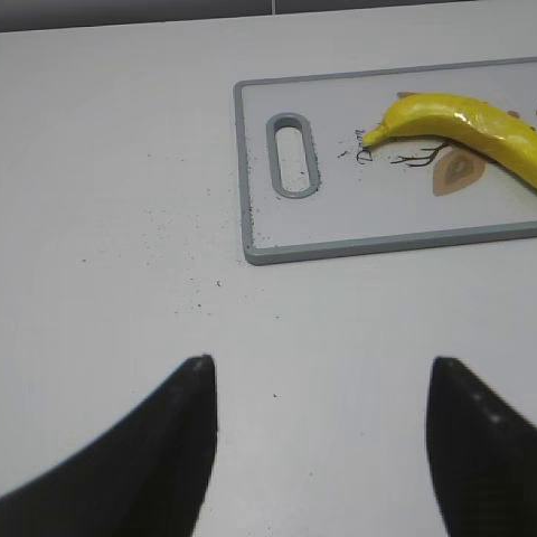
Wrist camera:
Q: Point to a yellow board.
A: This image doesn't seem to have a yellow board in it.
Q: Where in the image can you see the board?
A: (454, 237)
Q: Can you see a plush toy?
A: No
